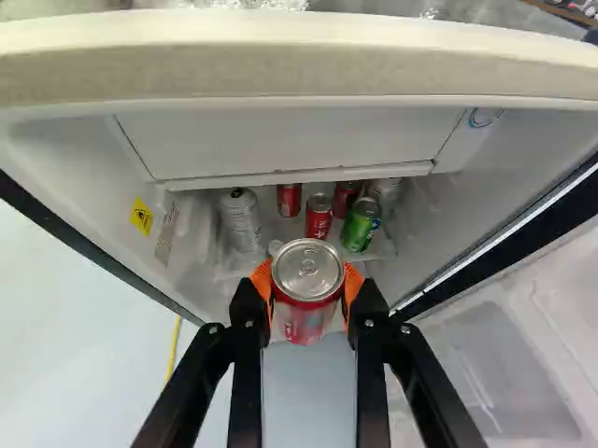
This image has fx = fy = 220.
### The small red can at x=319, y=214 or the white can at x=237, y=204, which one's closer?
white can

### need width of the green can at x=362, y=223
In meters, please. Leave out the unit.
0.062

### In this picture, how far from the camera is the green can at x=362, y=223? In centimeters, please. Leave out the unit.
41.2

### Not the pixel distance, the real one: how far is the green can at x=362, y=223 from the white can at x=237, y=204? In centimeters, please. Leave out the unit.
22.1

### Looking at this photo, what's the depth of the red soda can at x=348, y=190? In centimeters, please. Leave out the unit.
47.3

